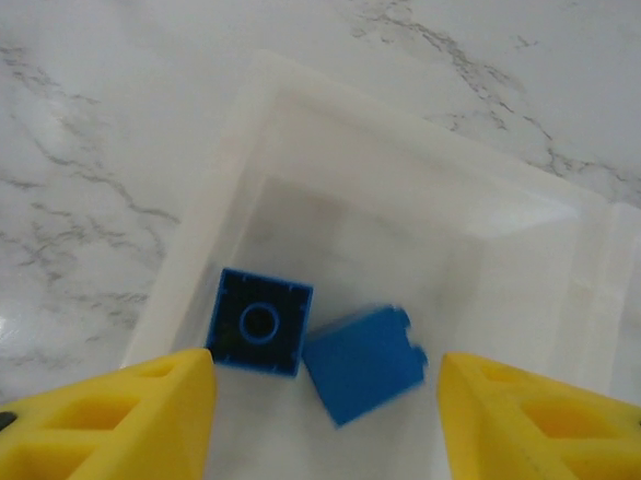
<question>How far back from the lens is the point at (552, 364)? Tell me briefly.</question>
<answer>It's roughly 4.9 inches from the lens.</answer>
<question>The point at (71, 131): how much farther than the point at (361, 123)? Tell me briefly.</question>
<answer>It's 2.4 inches farther away.</answer>
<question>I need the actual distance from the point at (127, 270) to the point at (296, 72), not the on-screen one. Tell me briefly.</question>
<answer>Around 4.4 inches, point to point.</answer>
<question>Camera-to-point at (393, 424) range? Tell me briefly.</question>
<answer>Estimated at 7.4 inches.</answer>
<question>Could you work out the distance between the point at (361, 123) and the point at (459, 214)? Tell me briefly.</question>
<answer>Straight line: 2.4 inches.</answer>
